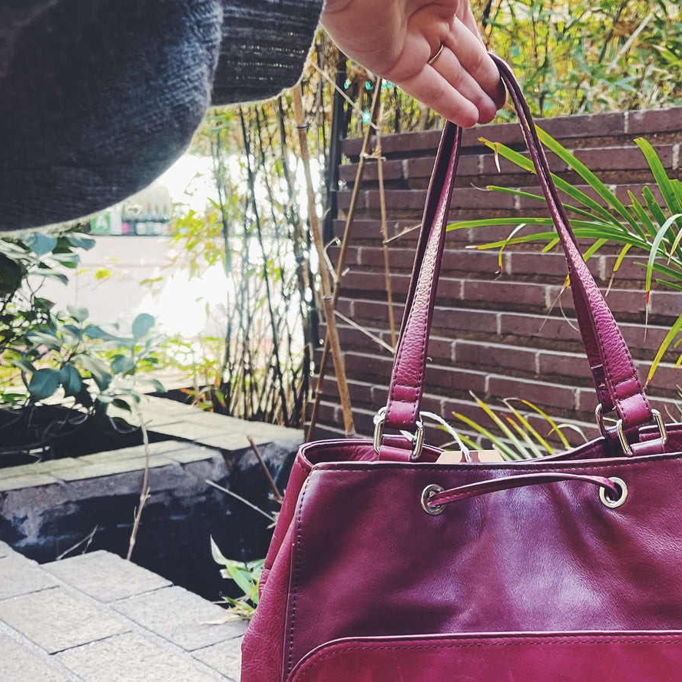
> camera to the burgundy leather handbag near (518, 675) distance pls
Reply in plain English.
The burgundy leather handbag near (518, 675) sits about 862 mm away.
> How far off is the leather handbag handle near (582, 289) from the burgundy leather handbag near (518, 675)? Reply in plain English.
My estimate is 247 mm.
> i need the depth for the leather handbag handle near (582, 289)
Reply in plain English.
Roughly 920 mm.
